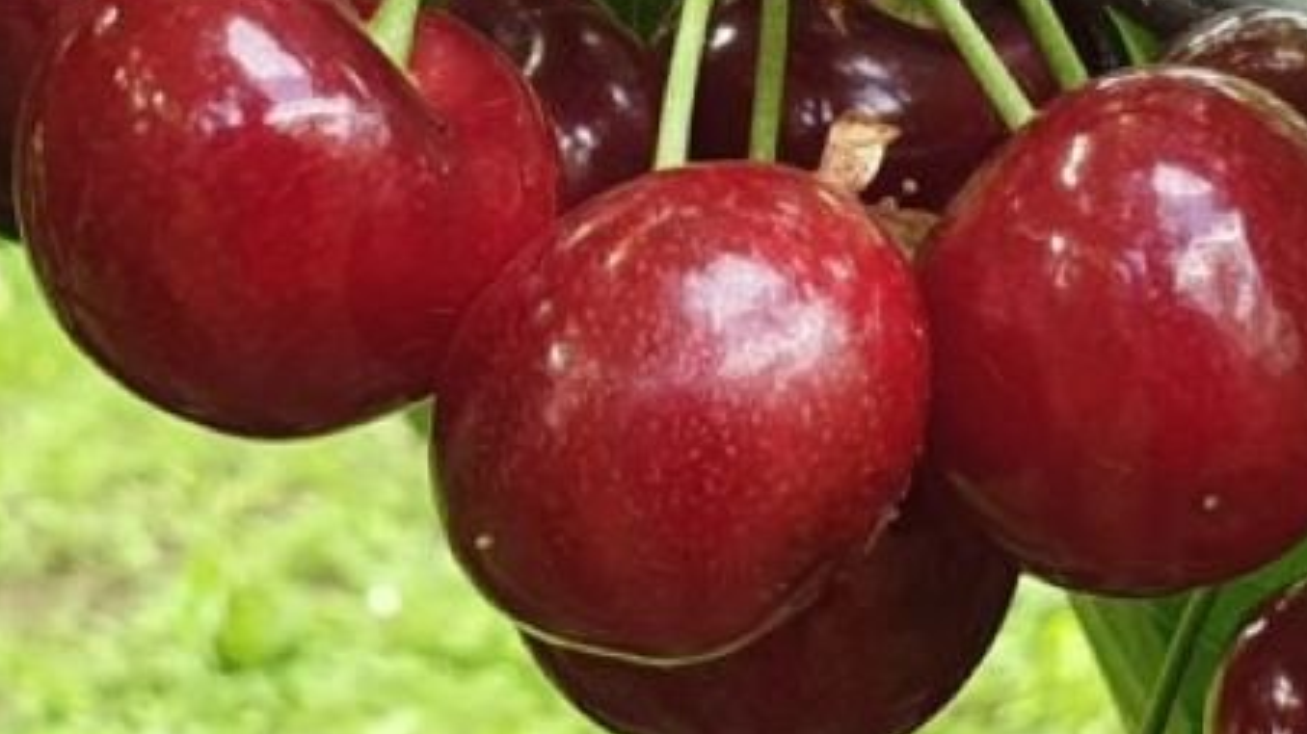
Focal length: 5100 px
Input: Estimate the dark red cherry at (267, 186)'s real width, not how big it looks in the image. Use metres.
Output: Approximately 0.022 metres.
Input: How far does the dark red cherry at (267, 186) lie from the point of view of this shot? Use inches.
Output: Approximately 8.9 inches.
